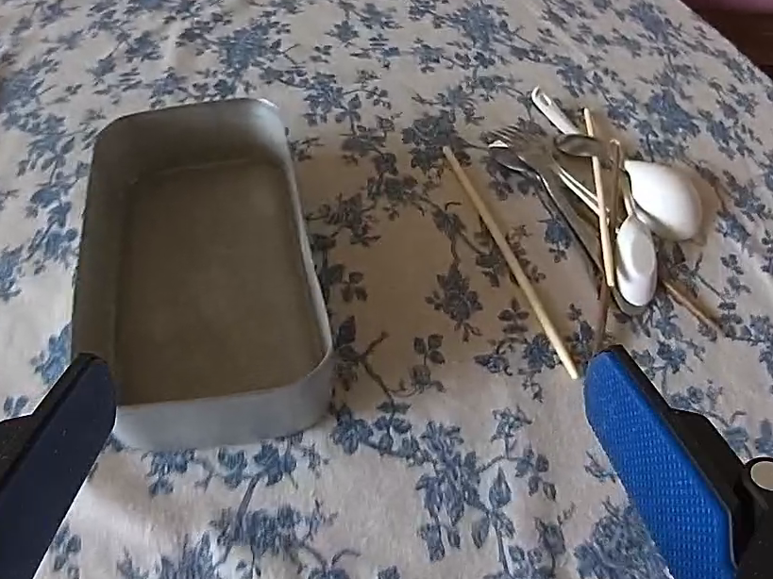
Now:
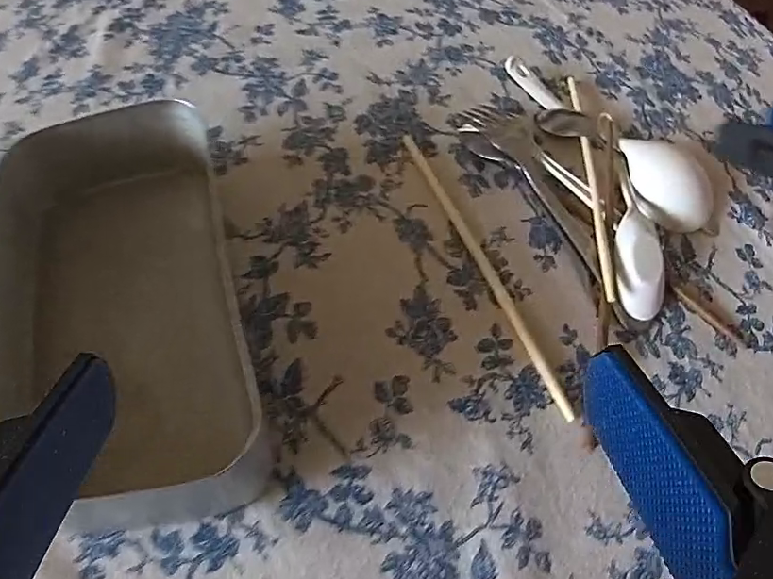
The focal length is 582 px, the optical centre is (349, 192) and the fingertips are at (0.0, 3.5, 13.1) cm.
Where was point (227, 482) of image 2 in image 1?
[294, 405]
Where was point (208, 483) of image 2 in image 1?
[276, 403]
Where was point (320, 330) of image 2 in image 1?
[370, 295]
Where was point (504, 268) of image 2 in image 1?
[523, 256]
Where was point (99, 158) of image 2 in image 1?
[182, 144]
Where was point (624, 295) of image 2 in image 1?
[622, 284]
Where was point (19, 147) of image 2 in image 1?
[112, 128]
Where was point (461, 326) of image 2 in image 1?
[486, 299]
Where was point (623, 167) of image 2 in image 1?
[626, 184]
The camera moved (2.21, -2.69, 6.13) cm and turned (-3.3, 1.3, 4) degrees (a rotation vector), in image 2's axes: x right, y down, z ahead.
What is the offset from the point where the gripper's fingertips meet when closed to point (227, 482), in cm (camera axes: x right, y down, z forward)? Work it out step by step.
Same point in image 1: (294, 405)
Lens distortion: too large to triangulate
Depth: about 18.3 cm
Right of the camera: about -4.3 cm
Down from the camera: about 10.2 cm
Offset = (right, down, depth) - fingertips = (-4.3, 10.2, 18.3) - (0.0, 3.5, 13.1) = (-4.3, 6.7, 5.2) cm
Would the fingertips close on that exact spot? no
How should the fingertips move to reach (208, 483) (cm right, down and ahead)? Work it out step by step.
Same point in image 1: (276, 403)
Lens distortion: too large to triangulate
Depth: about 17.8 cm
Right of the camera: about -4.9 cm
Down from the camera: about 10.0 cm
Offset = (right, down, depth) - fingertips = (-4.9, 10.0, 17.8) - (0.0, 3.5, 13.1) = (-4.9, 6.5, 4.7) cm
Would the fingertips close on that exact spot? no
